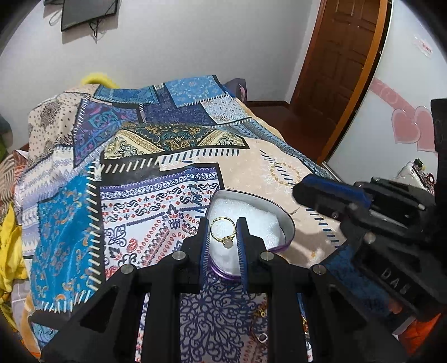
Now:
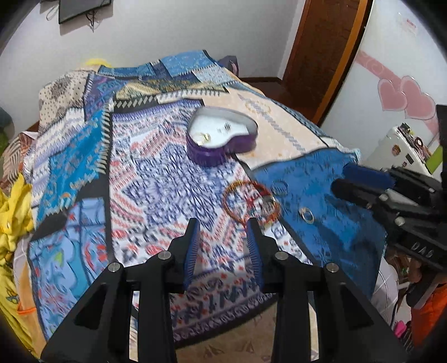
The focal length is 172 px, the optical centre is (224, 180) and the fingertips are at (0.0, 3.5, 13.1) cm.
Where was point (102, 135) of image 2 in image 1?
[89, 218]
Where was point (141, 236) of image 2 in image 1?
out of view
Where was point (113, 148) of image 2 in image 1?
[106, 245]
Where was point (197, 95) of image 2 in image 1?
[211, 156]
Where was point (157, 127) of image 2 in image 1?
[161, 215]
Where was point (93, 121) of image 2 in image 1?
[76, 196]
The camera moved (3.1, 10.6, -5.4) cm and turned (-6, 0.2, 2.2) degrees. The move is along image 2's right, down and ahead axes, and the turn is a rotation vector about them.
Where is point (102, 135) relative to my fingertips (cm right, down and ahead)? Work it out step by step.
In image 1: (89, 218)
Lens distortion: too large to triangulate
Depth by eye ≈ 21.2 cm
Right of the camera ≈ -19.0 cm
Down from the camera ≈ -7.0 cm
From the fingertips = (right, down, depth) - fingertips = (-19.0, -7.0, 21.2) - (0.0, 3.5, 13.1) = (-19.0, -10.5, 8.1) cm
Between the fingers? no
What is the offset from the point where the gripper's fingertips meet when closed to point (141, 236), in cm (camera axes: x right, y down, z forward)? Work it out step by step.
In image 1: out of view, so can't triangulate
Depth by eye ≈ 12.8 cm
Right of the camera ≈ -7.0 cm
Down from the camera ≈ 4.8 cm
From the fingertips = (right, down, depth) - fingertips = (-7.0, 4.8, 12.8) - (0.0, 3.5, 13.1) = (-7.0, 1.3, -0.3) cm
Between the fingers? no
